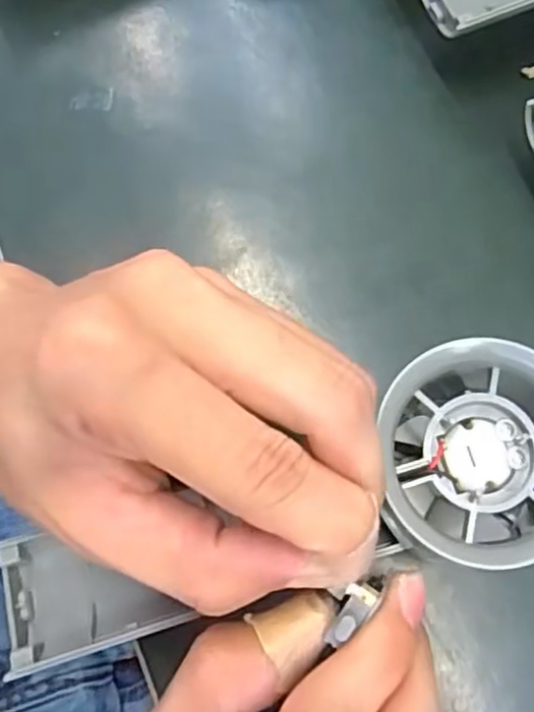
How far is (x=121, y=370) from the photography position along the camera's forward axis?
0.448 ft

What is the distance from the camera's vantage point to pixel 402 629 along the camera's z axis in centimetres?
15.5

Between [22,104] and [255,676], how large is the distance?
22.8 cm

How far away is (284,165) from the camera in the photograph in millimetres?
268

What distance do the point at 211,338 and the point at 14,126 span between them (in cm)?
18.0

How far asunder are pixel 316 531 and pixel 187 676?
0.167 ft

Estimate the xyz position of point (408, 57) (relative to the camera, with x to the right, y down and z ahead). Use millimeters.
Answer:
(59, -123, 268)

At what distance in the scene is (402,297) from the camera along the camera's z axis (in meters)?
0.243

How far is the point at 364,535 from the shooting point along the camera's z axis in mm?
144

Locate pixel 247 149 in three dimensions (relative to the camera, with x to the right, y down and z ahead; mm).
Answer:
(-6, -83, 270)

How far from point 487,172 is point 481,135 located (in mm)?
16

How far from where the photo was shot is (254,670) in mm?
159

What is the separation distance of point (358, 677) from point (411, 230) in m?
0.160

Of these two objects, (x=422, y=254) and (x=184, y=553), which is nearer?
(x=184, y=553)

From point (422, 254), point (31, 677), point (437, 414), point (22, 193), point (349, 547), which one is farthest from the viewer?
point (31, 677)

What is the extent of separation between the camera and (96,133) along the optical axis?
277 millimetres

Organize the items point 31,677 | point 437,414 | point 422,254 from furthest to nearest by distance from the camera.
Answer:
point 31,677 > point 422,254 > point 437,414

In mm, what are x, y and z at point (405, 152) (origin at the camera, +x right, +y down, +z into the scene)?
(55, -80, 258)

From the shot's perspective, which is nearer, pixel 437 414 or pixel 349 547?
pixel 349 547

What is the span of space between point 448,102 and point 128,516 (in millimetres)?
201

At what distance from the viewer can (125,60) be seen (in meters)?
0.280

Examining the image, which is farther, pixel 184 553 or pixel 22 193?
pixel 22 193

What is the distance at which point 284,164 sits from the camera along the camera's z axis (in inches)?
10.54
